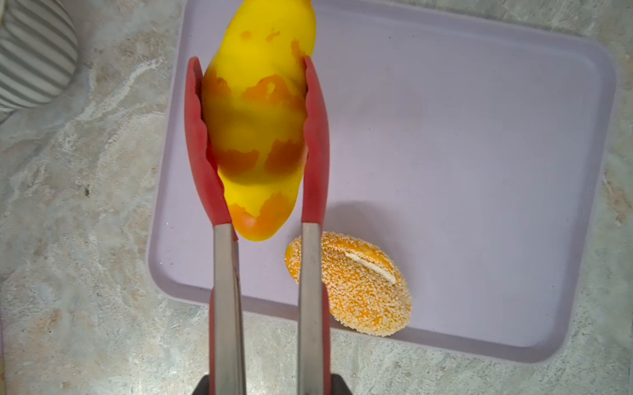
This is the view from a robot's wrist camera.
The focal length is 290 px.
| spatial distance point (519, 371) to point (512, 21) (centimeters) | 29.9 |
| pixel of the glossy yellow loaf | (256, 99) |
| can see the lilac flat tray | yes |
| point (251, 341) depth (centimeters) | 24.9 |
| sesame-speckled oval bun pixel | (354, 290) |
